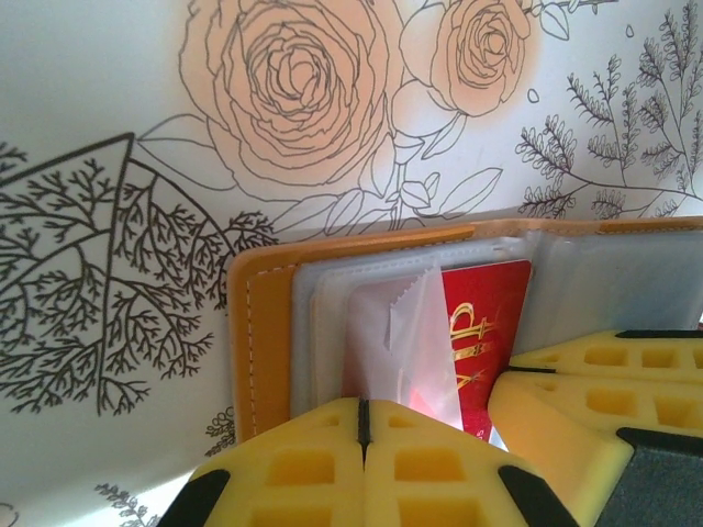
Prompt: Gripper-to-red credit card at (489, 331) alignment offset, please. A rough figure will do.
Response: Right: 3 centimetres, then up: 1 centimetre

Prompt: Teleop check — nudging the hand 1 centimetre forward, would it still be short of the red credit card at (489, 331)? (Y/N)
Response: Y

